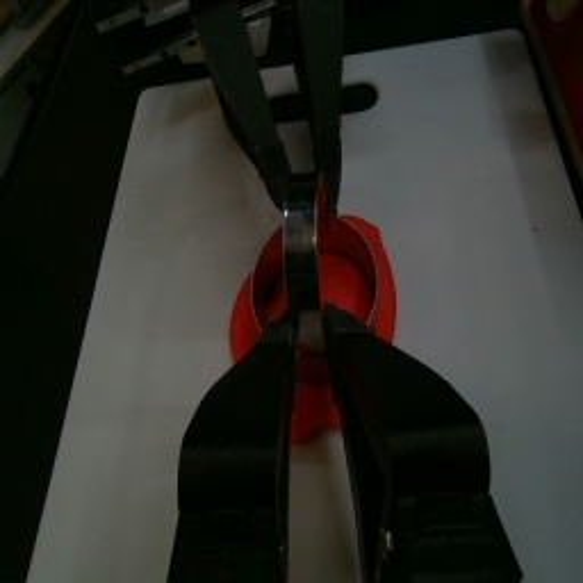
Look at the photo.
Q1. how far between the surface at column 103, row 263 and the surface at column 458, row 308
A1. 20.2 cm

Q2. what is the distance from camera to the surface at column 103, row 263 minus the distance to the surface at column 577, row 335
A2. 5.5 cm

Q3. Check: the surface at column 310, row 499 nearer than 28 cm to camera?
A3. yes

Q4. Give me the depth of the surface at column 251, row 67.
A4. 15.5 cm

Q5. Work out how far the surface at column 162, row 190 is from the surface at column 251, row 67.
A5. 10.2 cm

Q6. I want to know how far the surface at column 536, row 149 is from the camera.
A6. 19.9 cm

Q7. Camera-to-surface at column 162, row 190 range?
A7. 23.0 cm

